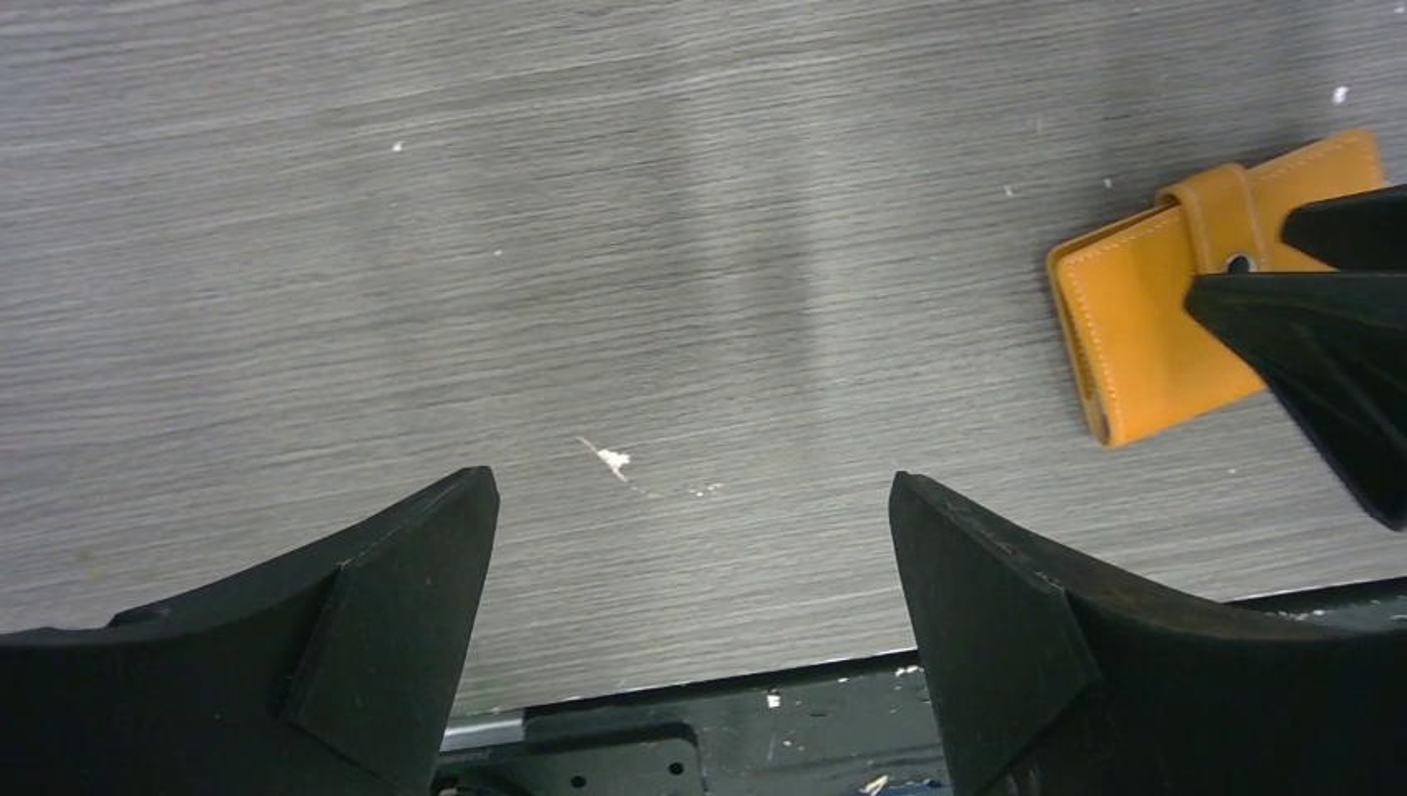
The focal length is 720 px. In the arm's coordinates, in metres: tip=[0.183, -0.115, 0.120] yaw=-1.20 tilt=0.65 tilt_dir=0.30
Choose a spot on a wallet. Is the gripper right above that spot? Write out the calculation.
Wallet: at (1155, 368)
Going straight down, the gripper lands at: (676, 383)
Error right in the image ≈ 0.162 m
Error up in the image ≈ 0.008 m
Image right, in the arm's axes = (cos(yaw), sin(yaw)) = (cos(-1.20), sin(-1.20)) = (0.362, -0.932)
Image up, in the arm's axes = (-sin(yaw), cos(yaw)) = (0.932, 0.362)
Move = error right × image right + error up × image up = 0.162 × (0.362, -0.932) + 0.008 × (0.932, 0.362) = (0.066, -0.148) m
Goal = tip + move = (0.183, -0.115) + (0.066, -0.148) = (0.249, -0.263) m
Distance to move = √(0.066² + (-0.148)²) = 0.162 m
Lined up (within 0.02 m)? 0.162 ≥ 0.02, so no
